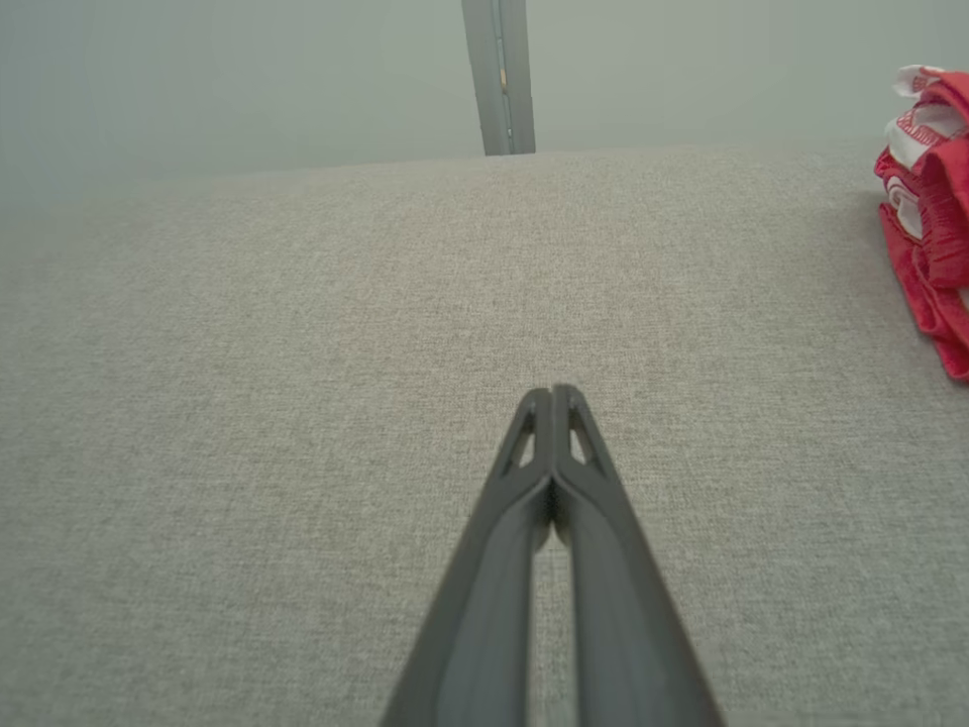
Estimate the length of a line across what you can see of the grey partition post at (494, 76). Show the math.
True size ≈ 7.3 cm
Endpoints: (474, 78), (529, 74)
Size in pixels = √((529 - 474)² + (78 - 74)²) = 55 px
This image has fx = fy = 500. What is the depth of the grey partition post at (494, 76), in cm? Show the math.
Depth = focal length · true size / size in pixels = 500 · 7.3 / 55 = 66.4 cm
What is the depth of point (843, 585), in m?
0.145
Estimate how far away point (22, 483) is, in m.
0.189
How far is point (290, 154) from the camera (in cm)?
71.6
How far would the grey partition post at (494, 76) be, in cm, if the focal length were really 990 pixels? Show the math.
Depth = focal length · true size / size in pixels = 990 · 7.3 / 55 = 131.4 cm
